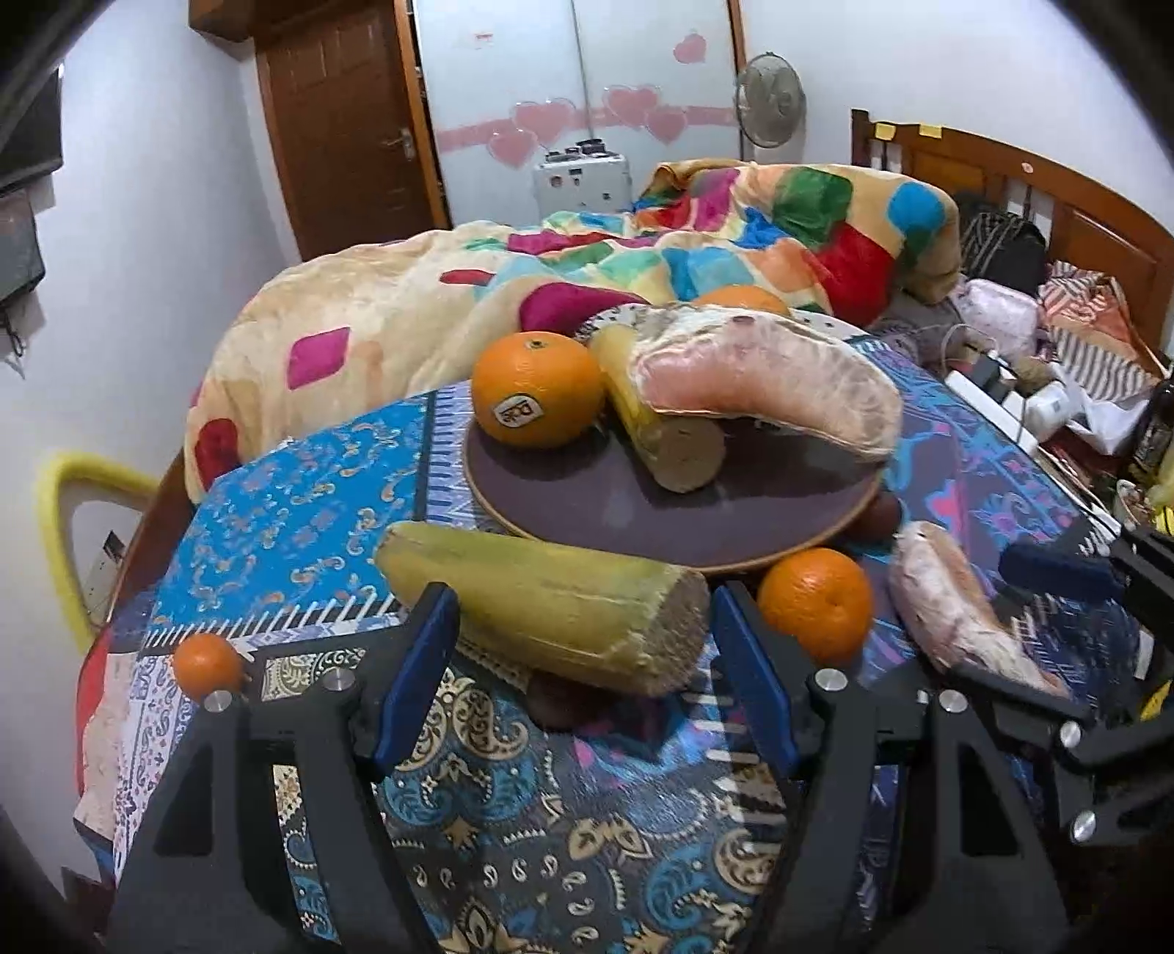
Query: Would a ruler show the small orange @ (536, 385) as wider than 8.9cm? Yes or no?
Result: No
Query: Which object has the greater depth, the small orange @ (536, 385) or the colourful blanket @ (348, 332)?
Result: colourful blanket
Query: Estimate the distance between the camera and the brown plate @ (780, 494). Measure in cm.
Result: 16.9
